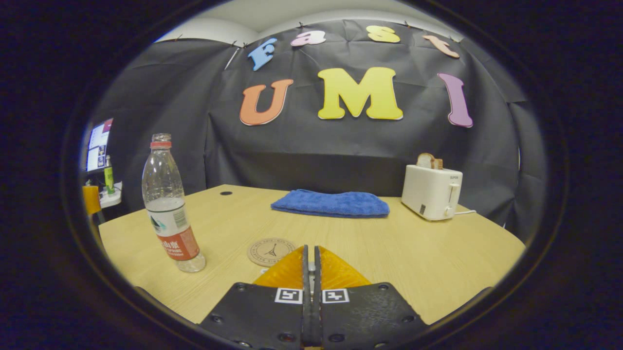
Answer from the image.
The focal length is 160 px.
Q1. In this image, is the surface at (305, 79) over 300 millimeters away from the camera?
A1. Yes.

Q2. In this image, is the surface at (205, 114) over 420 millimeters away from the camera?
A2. Yes.

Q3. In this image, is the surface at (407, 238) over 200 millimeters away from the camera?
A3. Yes.

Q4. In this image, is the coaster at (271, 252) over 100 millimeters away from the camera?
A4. Yes.

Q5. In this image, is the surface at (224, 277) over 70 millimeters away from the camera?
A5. Yes.

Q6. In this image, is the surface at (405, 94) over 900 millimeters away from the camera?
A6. No.

